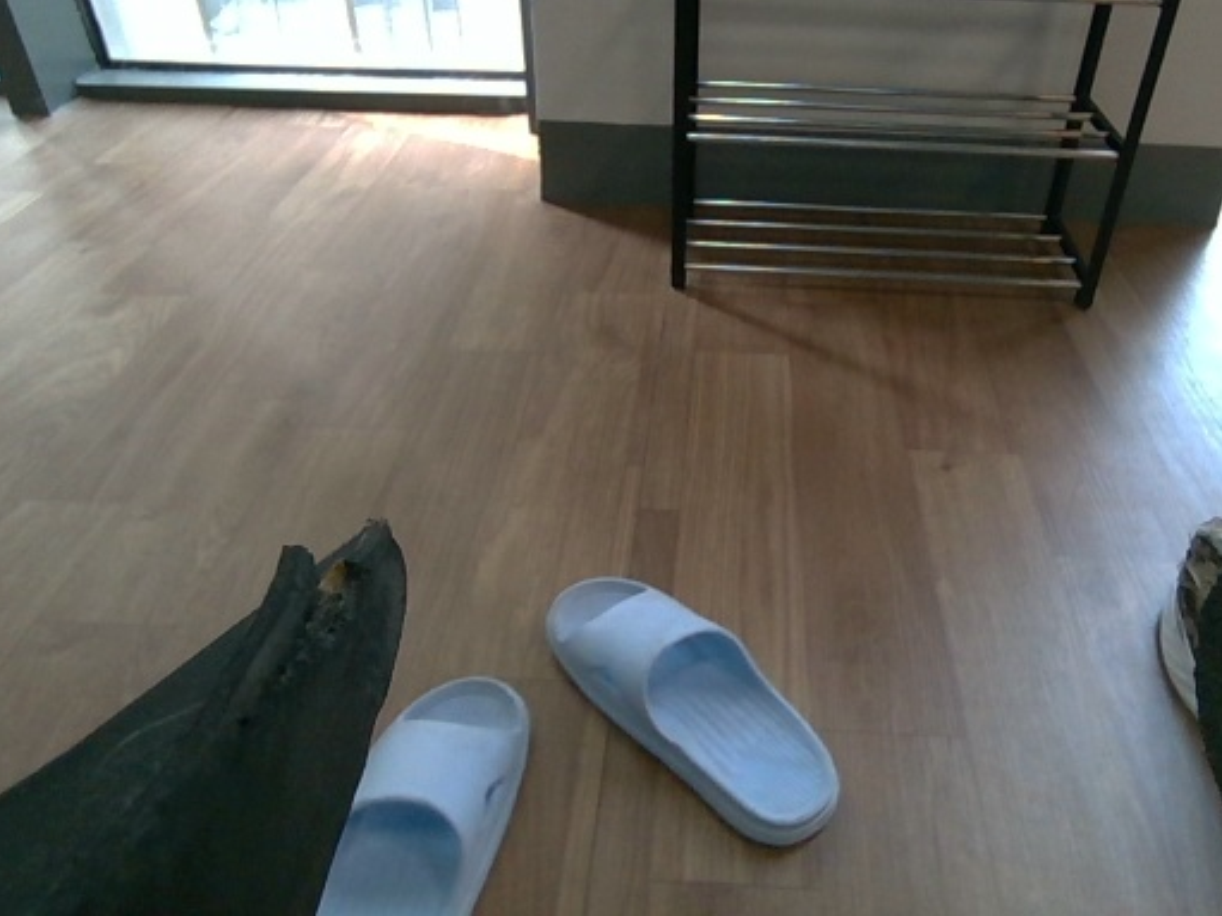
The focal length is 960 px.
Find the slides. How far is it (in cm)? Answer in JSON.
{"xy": [692, 701], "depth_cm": 63.7}
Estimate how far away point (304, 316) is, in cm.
108.8
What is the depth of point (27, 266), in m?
1.19
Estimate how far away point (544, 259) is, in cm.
120.3
